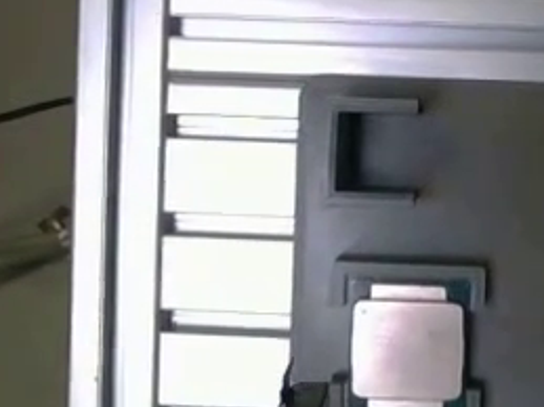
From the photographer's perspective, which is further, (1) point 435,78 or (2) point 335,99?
(1) point 435,78

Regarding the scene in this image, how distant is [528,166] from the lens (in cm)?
31.3

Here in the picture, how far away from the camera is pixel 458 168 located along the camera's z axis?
1.041ft

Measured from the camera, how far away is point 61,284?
1.236 metres

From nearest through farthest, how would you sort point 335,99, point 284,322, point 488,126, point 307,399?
point 307,399, point 335,99, point 488,126, point 284,322

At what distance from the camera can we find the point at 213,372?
1.148ft

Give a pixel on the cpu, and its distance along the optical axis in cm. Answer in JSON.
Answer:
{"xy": [406, 347], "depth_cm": 31.2}

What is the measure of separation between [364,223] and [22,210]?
3.237 feet

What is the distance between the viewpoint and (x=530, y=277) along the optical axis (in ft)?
1.036

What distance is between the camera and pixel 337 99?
28.6 cm

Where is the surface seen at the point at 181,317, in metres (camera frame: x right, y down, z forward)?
(-0.035, 0.046, 0.352)

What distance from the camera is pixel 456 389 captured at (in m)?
0.311

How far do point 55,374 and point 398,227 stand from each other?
3.340 feet

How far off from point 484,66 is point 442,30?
0.022 metres

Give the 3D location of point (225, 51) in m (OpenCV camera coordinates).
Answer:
(-0.018, -0.061, 0.337)

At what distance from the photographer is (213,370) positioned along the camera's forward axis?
1.148ft

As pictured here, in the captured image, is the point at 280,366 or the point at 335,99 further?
the point at 280,366

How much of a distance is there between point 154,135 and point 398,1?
0.111 metres
